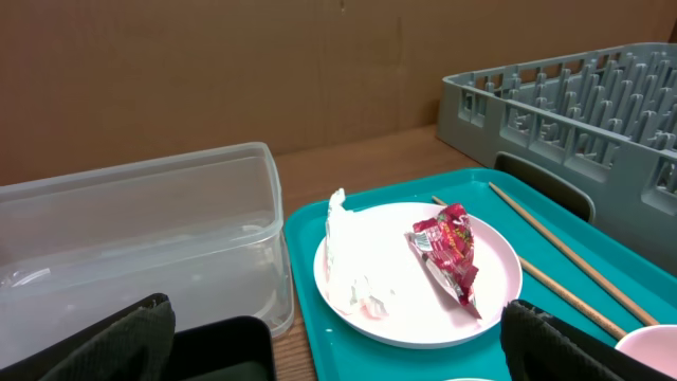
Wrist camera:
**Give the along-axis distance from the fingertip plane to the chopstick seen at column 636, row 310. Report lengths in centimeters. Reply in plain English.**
The fingertips would come level with the chopstick seen at column 636, row 310 after a forward move of 13.2 cm.

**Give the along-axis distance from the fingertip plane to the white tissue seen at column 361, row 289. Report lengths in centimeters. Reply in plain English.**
The fingertips would come level with the white tissue seen at column 361, row 289 after a forward move of 16.6 cm.

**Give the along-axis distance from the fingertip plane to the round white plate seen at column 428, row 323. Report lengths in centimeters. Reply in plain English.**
The fingertips would come level with the round white plate seen at column 428, row 323 after a forward move of 13.3 cm.

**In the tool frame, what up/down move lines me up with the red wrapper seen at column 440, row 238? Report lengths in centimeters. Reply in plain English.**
For the arm to point straight at the red wrapper seen at column 440, row 238, its up/down shift in the gripper's frame is 11.8 cm down.

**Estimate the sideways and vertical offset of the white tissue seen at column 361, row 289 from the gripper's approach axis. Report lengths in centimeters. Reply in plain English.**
Aligning the claw with the white tissue seen at column 361, row 289 in the gripper's own frame takes 2.0 cm right and 14.1 cm down.

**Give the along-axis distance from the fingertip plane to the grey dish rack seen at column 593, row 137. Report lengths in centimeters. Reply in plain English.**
The fingertips would come level with the grey dish rack seen at column 593, row 137 after a forward move of 27.4 cm.

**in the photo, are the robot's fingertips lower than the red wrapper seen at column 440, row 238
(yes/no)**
Yes.

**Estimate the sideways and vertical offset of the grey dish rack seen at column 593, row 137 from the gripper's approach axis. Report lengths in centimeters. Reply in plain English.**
To center the grey dish rack seen at column 593, row 137 on the tool axis, the gripper moves 26.5 cm right and 3.3 cm down.

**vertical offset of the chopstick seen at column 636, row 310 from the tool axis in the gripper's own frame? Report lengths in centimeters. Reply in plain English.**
For the arm to point straight at the chopstick seen at column 636, row 310, its up/down shift in gripper coordinates is 13.3 cm down.

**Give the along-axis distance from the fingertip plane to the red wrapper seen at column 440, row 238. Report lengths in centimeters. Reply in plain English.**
The fingertips would come level with the red wrapper seen at column 440, row 238 after a forward move of 21.2 cm.

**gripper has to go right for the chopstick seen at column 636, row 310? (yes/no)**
Yes.

